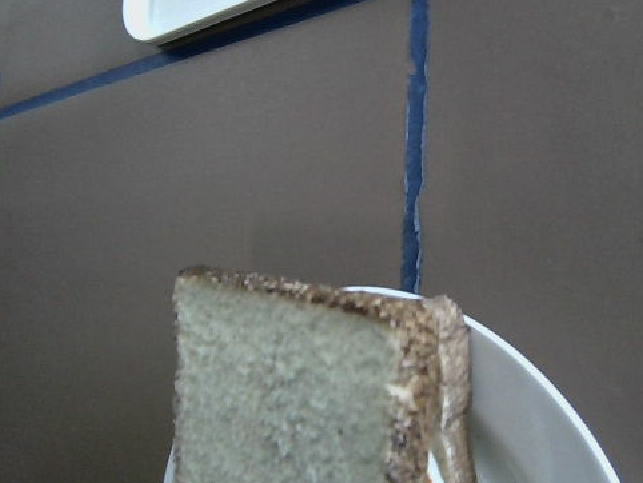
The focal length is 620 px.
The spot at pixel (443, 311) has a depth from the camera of 18.8 centimetres.
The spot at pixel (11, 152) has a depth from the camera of 49.2 centimetres.
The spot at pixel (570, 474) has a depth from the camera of 18.2 centimetres.
